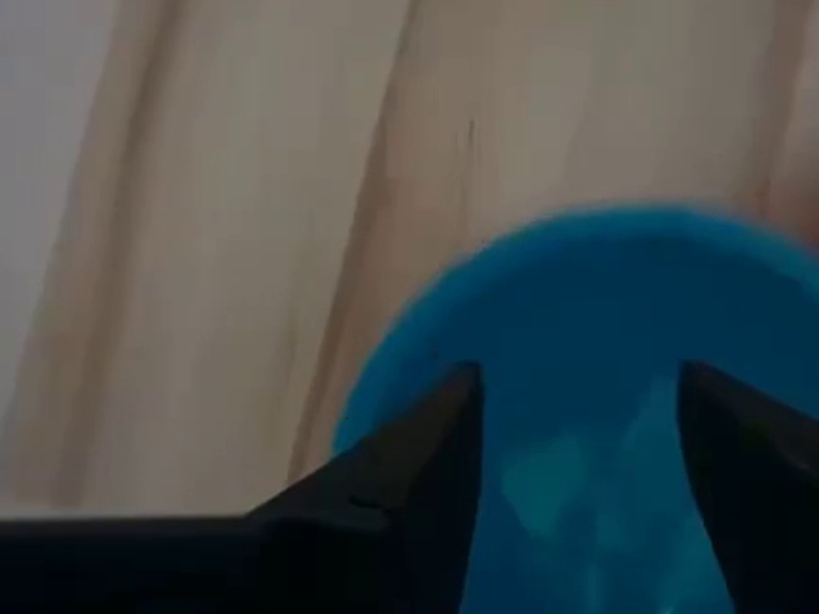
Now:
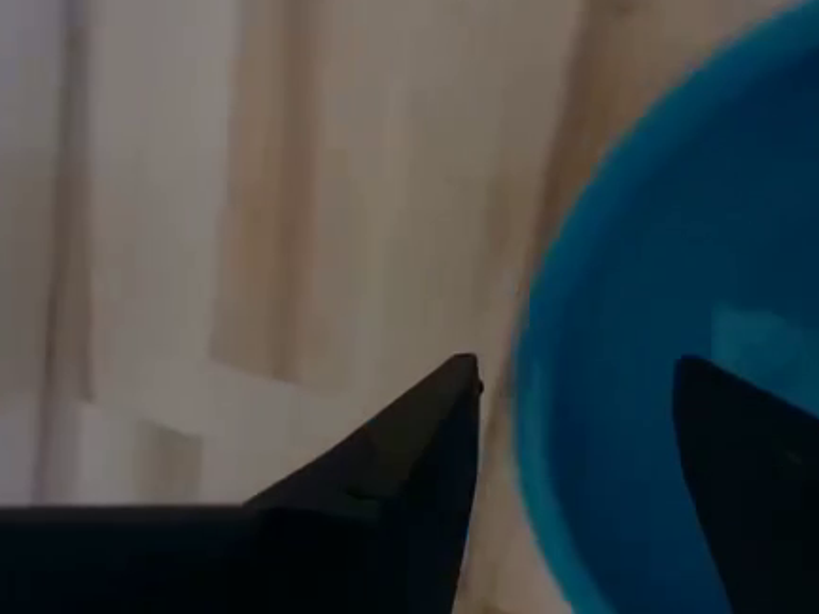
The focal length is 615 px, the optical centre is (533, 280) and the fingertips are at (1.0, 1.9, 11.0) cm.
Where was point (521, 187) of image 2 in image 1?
[306, 337]
